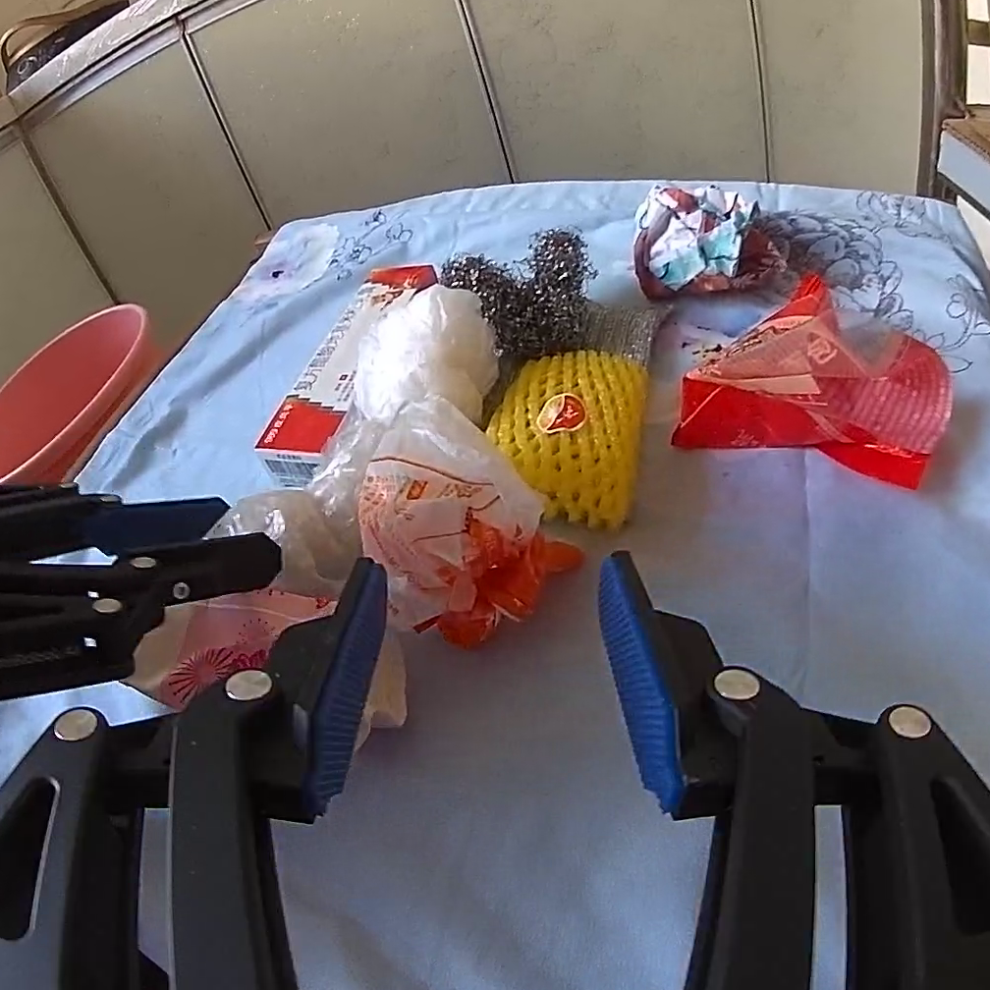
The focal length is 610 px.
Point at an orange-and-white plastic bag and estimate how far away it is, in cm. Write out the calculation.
Position in the image: (448, 514)
Edges: (370, 461), (526, 617)
Span in the image = √((526 - 370)² + (617 - 461)²) = 221 px
Physical span ≈ 6.2 cm
Depth = focal length · physical span / span in the image = 610 · 6.2 / 221 = 17.1 cm
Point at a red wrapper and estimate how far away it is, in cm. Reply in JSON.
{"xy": [862, 394], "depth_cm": 17.2}
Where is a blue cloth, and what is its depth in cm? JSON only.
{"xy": [491, 882], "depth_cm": 12.7}
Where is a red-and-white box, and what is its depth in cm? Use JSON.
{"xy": [311, 412], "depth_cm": 25.6}
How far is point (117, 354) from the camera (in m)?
0.493
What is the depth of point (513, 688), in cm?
17.1
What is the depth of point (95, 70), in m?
0.687
